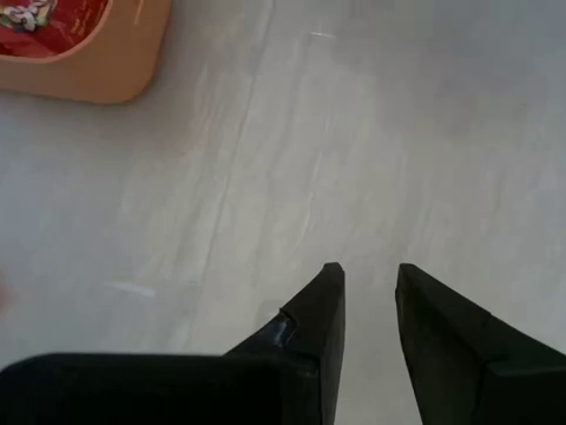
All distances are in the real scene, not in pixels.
Q: Distance from point (155, 235) to point (558, 194)?
A: 22.1 cm
Q: distance point (185, 249) and point (489, 249)
A: 16.3 cm
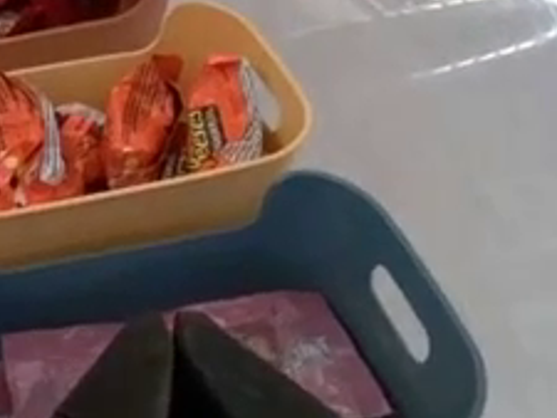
Q: Distance from point (303, 119) to the grey-blue tray at (167, 273)?
A: 7.1 cm
Q: distance point (216, 352) and point (444, 312)
A: 15.4 cm
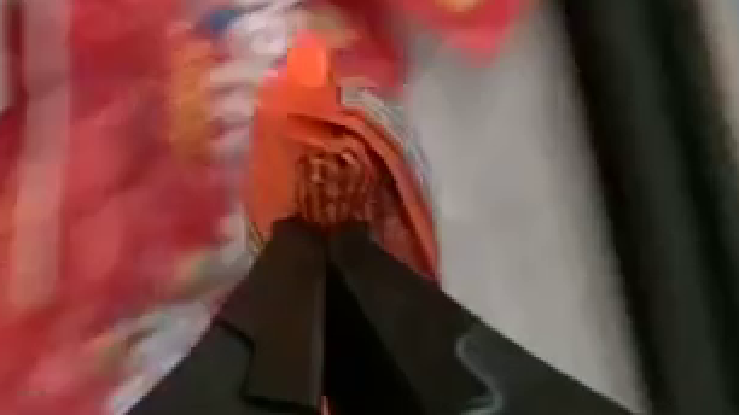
Q: Distance from point (701, 117) to point (126, 129)?
A: 10.9 cm
Q: distance point (259, 314) and point (701, 90)
A: 11.7 cm
